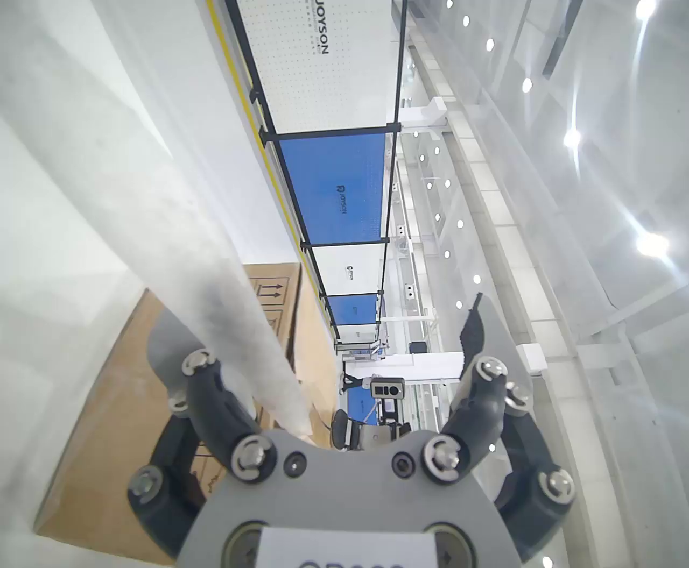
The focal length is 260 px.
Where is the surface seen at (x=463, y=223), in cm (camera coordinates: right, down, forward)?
(271.7, -144.3, 603.1)

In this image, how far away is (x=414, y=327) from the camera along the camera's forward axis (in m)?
6.203

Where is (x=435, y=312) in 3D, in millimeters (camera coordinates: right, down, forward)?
(2119, 674, 6237)

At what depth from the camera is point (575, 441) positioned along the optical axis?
11.347 feet

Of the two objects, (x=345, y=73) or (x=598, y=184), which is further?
(x=598, y=184)

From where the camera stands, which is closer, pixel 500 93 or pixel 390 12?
pixel 390 12

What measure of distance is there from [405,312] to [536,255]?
2.861m

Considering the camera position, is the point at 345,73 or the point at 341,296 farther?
the point at 341,296

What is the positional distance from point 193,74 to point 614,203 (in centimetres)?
452.1

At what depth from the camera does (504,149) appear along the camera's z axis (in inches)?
199.87

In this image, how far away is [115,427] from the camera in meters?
0.198

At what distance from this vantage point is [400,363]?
5.451 m

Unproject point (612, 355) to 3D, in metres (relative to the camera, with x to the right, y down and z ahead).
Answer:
(3.664, 0.994, 3.305)

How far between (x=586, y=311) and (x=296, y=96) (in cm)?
470.2

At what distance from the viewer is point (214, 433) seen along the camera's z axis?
66mm

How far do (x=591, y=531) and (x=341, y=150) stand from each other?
18.443 feet

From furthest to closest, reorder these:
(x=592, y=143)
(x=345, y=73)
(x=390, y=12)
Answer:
(x=592, y=143) → (x=345, y=73) → (x=390, y=12)

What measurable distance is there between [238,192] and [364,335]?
3976 mm

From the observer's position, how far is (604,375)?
3447 millimetres

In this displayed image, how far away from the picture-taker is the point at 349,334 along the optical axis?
16.857 feet

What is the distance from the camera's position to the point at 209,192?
4.644ft

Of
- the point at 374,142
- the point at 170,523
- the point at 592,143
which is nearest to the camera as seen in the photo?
the point at 170,523

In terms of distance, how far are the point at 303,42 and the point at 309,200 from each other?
1266mm
